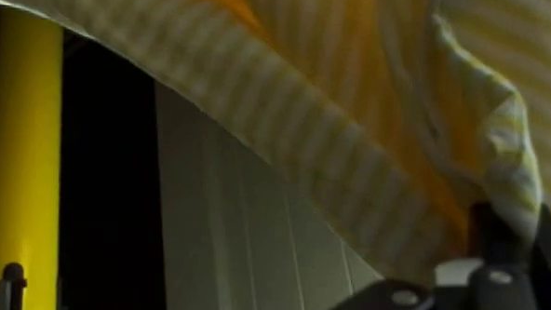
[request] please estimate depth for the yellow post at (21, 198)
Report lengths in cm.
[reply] 68.1 centimetres
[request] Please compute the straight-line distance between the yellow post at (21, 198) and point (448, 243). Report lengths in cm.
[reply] 58.5 centimetres
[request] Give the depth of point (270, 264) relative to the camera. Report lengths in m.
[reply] 1.098 metres
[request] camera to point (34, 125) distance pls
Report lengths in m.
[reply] 0.736 metres
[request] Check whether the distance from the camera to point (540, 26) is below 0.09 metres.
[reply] no
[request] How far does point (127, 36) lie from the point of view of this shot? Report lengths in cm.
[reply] 19.2 centimetres
